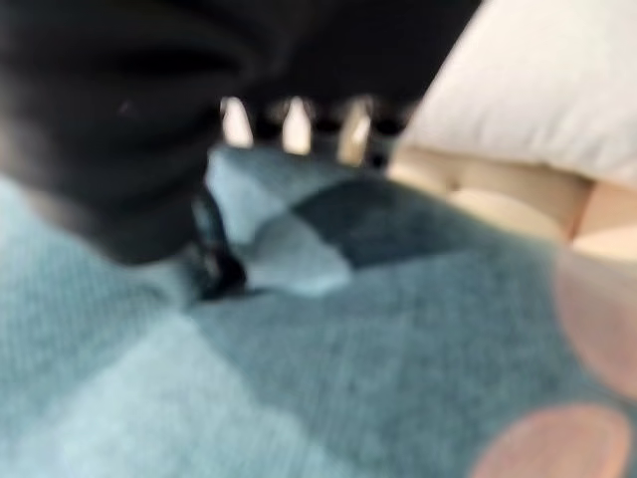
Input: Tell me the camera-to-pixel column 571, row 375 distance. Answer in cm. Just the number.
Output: 7.4
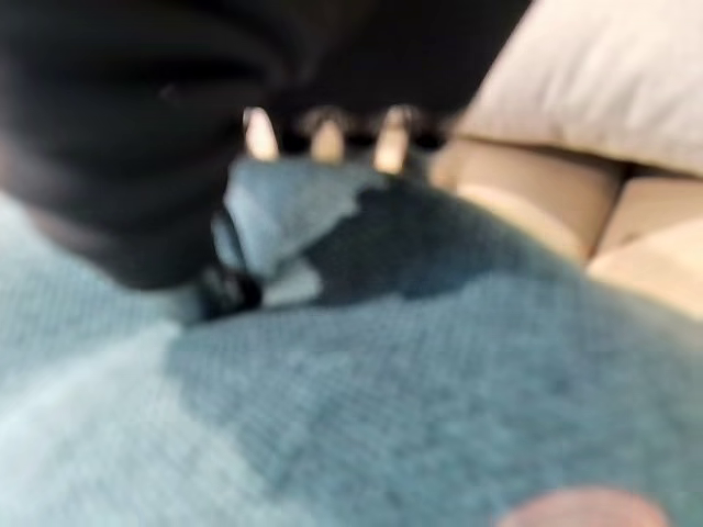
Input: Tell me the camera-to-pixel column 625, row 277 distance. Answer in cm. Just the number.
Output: 27.7
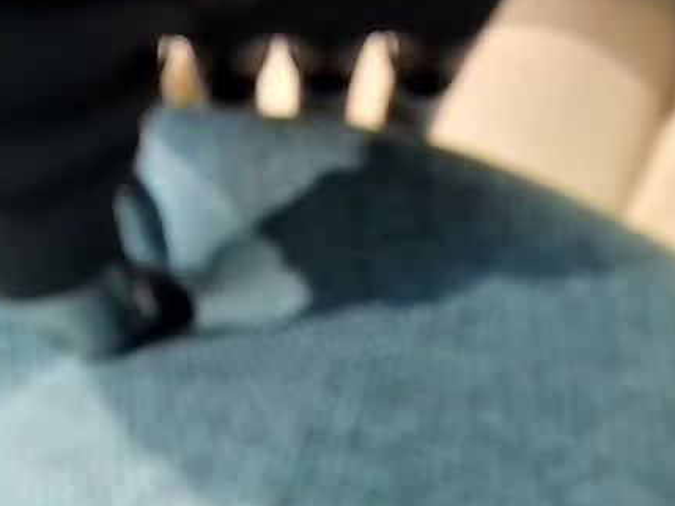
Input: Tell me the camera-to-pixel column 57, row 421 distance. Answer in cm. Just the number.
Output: 7.1
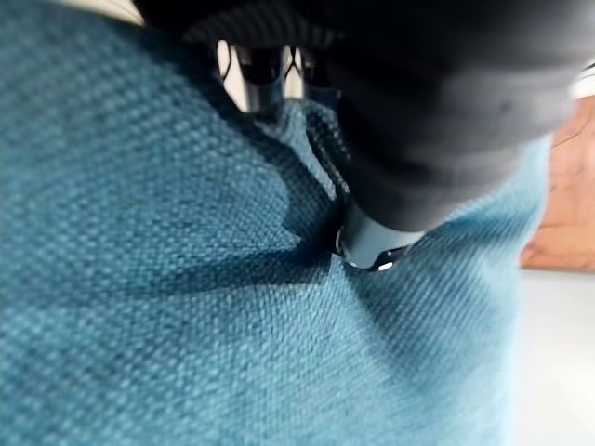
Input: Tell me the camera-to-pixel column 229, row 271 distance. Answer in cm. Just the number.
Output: 8.2
